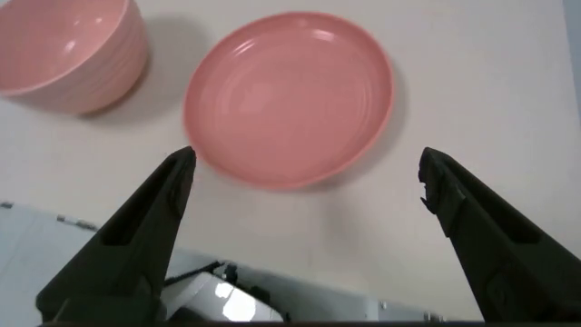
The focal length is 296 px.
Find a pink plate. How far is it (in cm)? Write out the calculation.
Pixel: (290, 95)
Opposite edges: (185, 100), (392, 100)
Size in the image = 392 - 185 = 207 px
Real size ≈ 16.5 cm
Distance = focal length × real size / size in the image = 296 × 16.5 / 207 = 23.6 cm
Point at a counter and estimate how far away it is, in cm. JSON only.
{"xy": [481, 109], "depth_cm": 21.0}
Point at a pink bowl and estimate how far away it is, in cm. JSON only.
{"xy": [64, 45], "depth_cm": 29.8}
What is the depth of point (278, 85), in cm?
25.5
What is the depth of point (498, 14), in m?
0.24
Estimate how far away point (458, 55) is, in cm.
23.2
